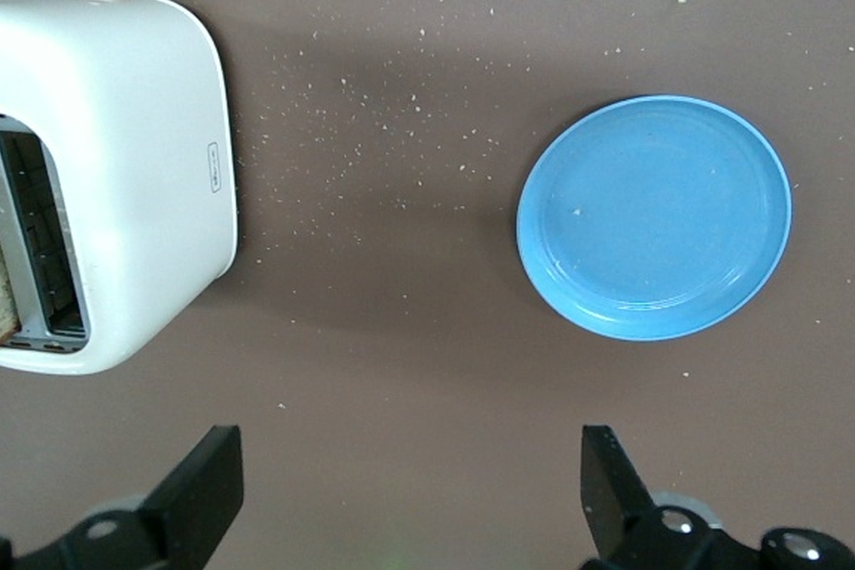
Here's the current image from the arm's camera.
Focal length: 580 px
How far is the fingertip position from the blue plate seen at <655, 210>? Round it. 33 centimeters in a straight line.
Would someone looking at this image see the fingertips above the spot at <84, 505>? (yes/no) Yes.
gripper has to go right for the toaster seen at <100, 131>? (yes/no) no
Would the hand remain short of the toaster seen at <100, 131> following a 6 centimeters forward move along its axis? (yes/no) yes
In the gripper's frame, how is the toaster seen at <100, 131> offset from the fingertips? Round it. Move 18 centimeters left, 10 centimeters up and 15 centimeters forward.
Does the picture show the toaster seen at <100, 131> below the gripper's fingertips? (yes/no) No.
